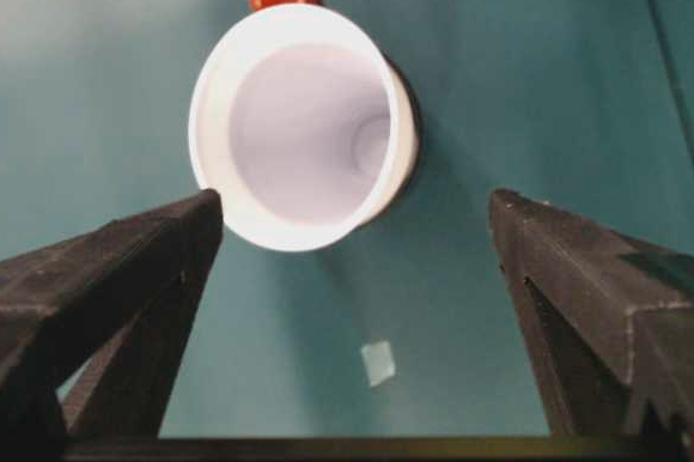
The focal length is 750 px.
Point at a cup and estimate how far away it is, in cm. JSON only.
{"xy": [303, 138], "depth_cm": 29.4}
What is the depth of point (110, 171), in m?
0.340
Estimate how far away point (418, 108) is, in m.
0.326
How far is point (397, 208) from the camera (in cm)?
32.8
